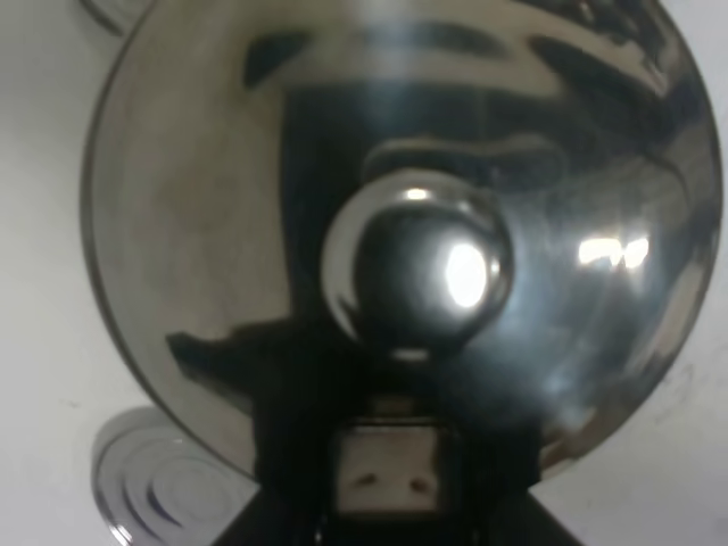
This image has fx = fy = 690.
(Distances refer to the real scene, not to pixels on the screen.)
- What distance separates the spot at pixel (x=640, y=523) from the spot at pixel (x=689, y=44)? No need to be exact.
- 181 mm
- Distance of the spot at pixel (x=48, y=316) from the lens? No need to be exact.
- 302 mm
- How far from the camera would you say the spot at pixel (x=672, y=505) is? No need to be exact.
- 267 mm
